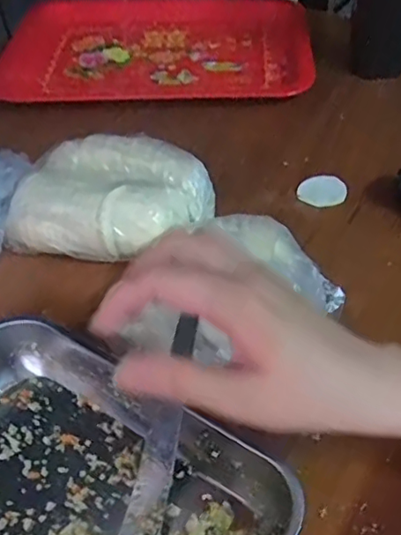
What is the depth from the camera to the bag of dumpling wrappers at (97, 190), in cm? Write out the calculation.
Edge pixels: (11, 198), (215, 198)
True size across the view ≈ 17.8 cm
Size in pixels = 215 − 11 = 204 px
Focal length ≈ 560 px
Depth = focal length × true size ÷ size in pixels = 560 × 17.8 ÷ 204 = 48.9 cm
